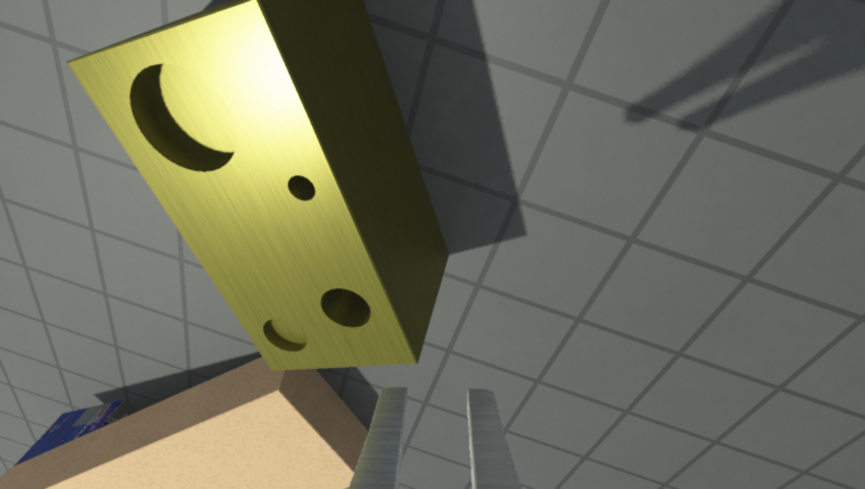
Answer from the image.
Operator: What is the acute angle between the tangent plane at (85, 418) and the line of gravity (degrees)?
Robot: 0
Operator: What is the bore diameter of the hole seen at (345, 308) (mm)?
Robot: 17
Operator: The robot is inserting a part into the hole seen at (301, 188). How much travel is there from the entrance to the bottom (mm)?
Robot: 7
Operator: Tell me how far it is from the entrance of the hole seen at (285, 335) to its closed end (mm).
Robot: 4
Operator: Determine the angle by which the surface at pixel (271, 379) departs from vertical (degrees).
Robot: 0
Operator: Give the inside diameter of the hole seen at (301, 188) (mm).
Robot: 8
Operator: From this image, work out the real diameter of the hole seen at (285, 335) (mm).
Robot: 16
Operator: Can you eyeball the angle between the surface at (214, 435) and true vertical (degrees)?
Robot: 75
